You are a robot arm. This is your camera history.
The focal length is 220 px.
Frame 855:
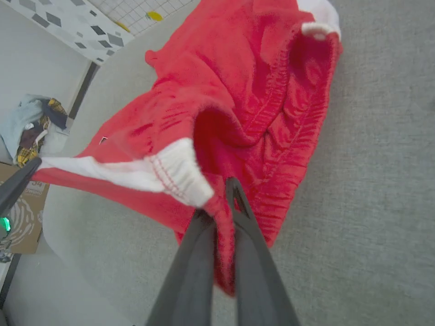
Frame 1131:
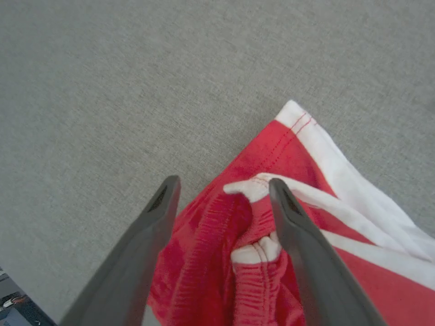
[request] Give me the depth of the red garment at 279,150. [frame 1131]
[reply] around 0.137 m
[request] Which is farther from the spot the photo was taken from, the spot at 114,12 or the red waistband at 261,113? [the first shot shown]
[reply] the spot at 114,12
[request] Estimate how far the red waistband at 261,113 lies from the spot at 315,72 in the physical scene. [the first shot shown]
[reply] around 0.044 m
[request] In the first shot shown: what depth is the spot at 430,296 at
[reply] around 0.103 m
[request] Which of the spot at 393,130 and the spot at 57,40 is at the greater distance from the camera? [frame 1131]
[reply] the spot at 57,40
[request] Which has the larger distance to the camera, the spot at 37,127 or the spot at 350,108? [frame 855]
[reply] the spot at 37,127
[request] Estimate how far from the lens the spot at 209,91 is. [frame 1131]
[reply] around 0.157 m
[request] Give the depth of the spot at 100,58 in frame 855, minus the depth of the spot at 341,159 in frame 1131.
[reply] 1.327 m
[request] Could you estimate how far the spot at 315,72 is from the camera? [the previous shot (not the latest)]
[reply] around 0.151 m
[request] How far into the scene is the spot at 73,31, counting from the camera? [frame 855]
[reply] around 1.252 m
